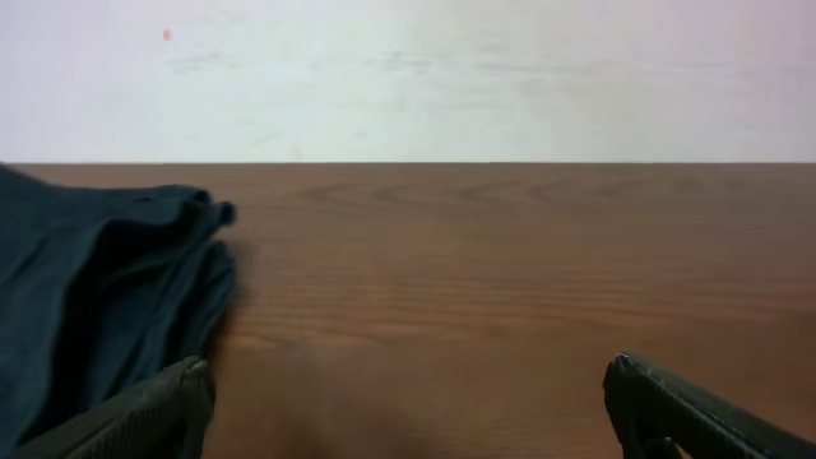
Q: How far should the hand move laterally to line up with the navy garment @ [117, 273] (cm)? Roughly is fine.
A: left: 16 cm
Q: How much farther forward along the gripper's axis is the navy garment than the fingertips (cm)? Roughly is fine.
A: 12 cm
